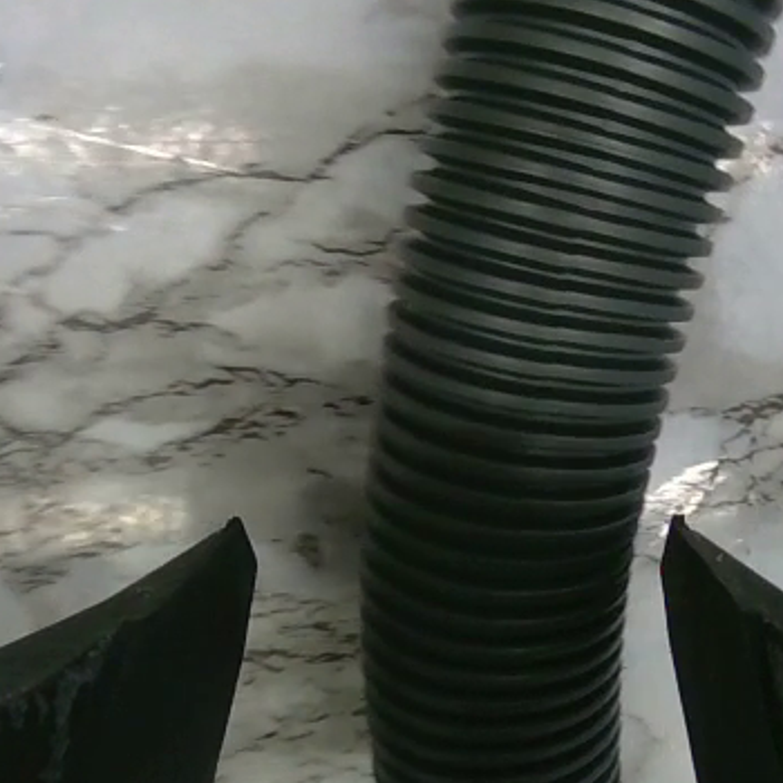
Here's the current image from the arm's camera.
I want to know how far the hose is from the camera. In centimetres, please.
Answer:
That's 11.2 cm.
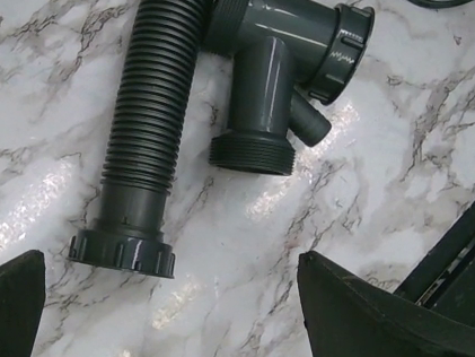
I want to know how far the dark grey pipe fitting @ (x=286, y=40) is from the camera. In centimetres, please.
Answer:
That's 27.9 cm.
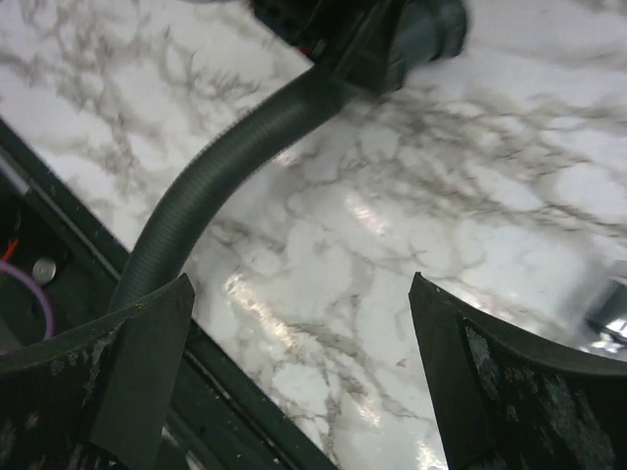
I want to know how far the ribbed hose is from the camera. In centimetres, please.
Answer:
That's 32.0 cm.
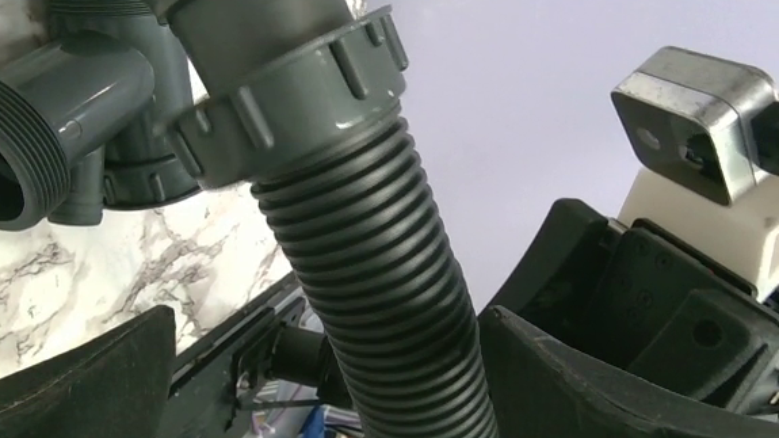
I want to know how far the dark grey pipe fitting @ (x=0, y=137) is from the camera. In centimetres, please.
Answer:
That's 16.6 cm.
